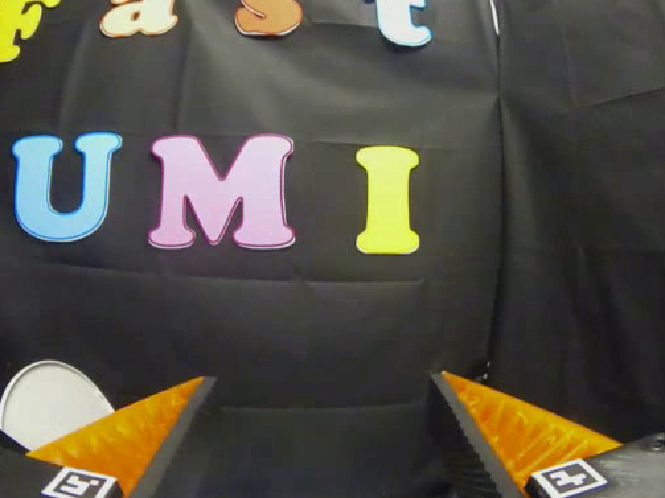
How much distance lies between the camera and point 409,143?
110.0 cm

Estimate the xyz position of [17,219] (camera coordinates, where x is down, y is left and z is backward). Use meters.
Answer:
(-0.054, 0.866, -0.938)

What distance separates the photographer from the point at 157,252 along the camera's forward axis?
1.008 metres

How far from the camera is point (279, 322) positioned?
1.055 m

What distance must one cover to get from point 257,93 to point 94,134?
18.36 inches

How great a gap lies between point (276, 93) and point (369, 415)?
3.404ft

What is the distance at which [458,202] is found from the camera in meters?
1.120

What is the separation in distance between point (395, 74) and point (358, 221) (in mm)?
494

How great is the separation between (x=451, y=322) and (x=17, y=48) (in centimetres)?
161.8

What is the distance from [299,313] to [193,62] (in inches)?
32.33

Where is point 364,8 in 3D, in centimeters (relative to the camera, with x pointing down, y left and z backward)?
(-82.4, -10.0, -108.9)

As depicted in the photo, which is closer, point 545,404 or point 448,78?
point 545,404

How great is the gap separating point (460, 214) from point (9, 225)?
1258 millimetres

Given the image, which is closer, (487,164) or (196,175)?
(196,175)

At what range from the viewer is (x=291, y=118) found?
1.057 metres

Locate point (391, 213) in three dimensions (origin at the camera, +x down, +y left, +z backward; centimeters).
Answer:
(-10.3, -15.3, -109.0)

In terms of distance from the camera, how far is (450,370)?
1.125m

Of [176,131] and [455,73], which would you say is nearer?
[176,131]

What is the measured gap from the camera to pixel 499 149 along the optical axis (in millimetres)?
1142

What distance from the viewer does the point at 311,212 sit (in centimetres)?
106.2

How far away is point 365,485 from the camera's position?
1.109 meters
